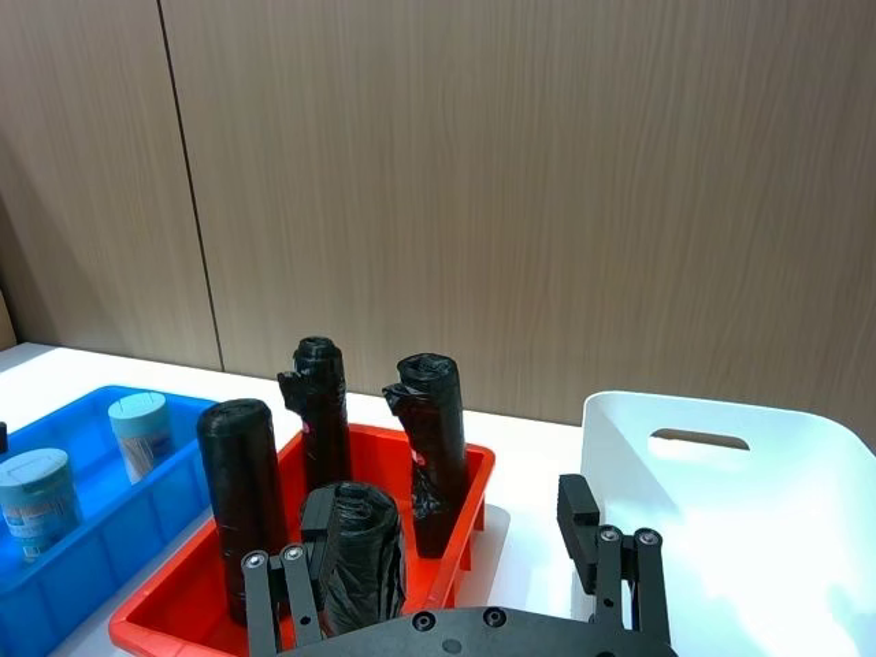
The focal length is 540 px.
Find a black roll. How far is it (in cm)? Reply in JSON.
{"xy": [236, 430], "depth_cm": 32.3}
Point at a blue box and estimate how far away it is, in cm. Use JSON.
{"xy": [49, 594], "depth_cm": 35.0}
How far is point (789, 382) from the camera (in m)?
0.540
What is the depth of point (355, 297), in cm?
66.0
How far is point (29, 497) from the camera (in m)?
0.399
